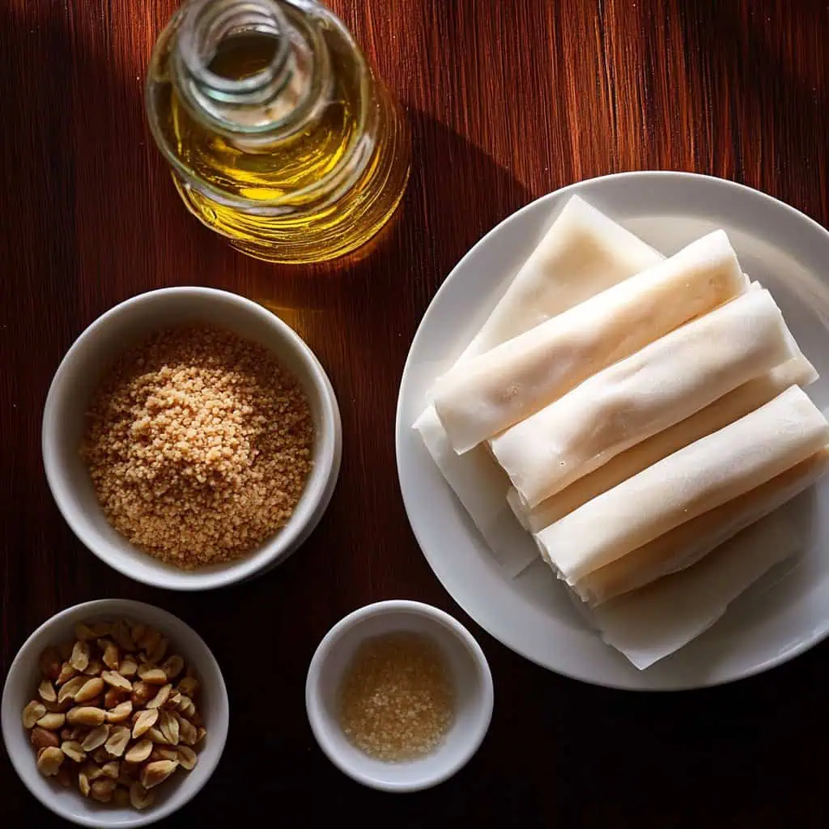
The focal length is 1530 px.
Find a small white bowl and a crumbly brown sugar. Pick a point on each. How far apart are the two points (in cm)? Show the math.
Small white bowl: pixel (87, 380), depth ~ 66.4 cm
Crumbly brown sugar: pixel (197, 446), depth ~ 64.2 cm
Difference across the image ~ 5.8 cm
Depth difference = 66.4 - 64.2 = 2.2 cm
Straight-line distance = sqrt(difference across the image**2 + depth difference**2) = sqrt(5.8**2 + 2.2**2) = 6.2 cm
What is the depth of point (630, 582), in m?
0.636
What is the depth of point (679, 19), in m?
0.692
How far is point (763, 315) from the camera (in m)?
0.614
